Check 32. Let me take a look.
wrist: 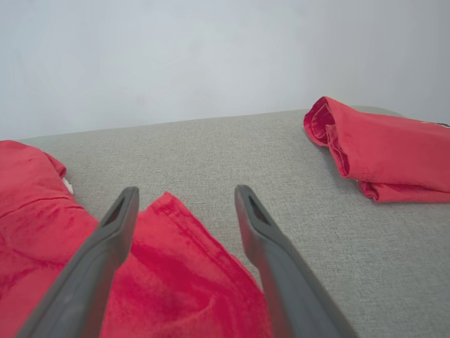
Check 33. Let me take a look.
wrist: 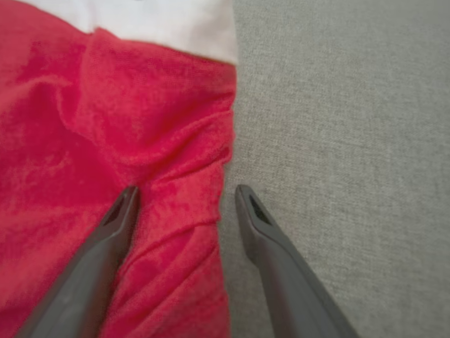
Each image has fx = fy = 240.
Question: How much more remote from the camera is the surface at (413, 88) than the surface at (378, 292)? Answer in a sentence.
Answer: In this image, the surface at (413, 88) is behind the surface at (378, 292) by roughly 2.1 inches.

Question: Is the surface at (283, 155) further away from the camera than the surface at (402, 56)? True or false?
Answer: False

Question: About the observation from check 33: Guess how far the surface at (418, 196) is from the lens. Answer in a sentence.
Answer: The depth of the surface at (418, 196) is 4.3 inches.

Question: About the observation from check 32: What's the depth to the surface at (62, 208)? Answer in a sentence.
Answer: Seen from the camera, the surface at (62, 208) lies at a depth of 7.2 inches.

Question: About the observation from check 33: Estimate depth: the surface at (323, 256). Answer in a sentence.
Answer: The camera depth at the surface at (323, 256) is 3.7 inches.

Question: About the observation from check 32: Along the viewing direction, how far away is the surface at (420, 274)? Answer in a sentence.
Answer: The surface at (420, 274) appears at a camera distance of 7.2 inches.

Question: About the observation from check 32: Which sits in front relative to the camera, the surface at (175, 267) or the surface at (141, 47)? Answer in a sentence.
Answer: Depth-wise, of the surface at (175, 267) and the surface at (141, 47), the nearer is the surface at (175, 267).

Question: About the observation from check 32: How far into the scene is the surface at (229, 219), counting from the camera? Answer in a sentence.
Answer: The camera depth at the surface at (229, 219) is 8.7 inches.

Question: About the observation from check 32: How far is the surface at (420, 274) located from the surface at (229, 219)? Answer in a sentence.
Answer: Going straight from the surface at (420, 274) to the surface at (229, 219) covers 5.6 inches.

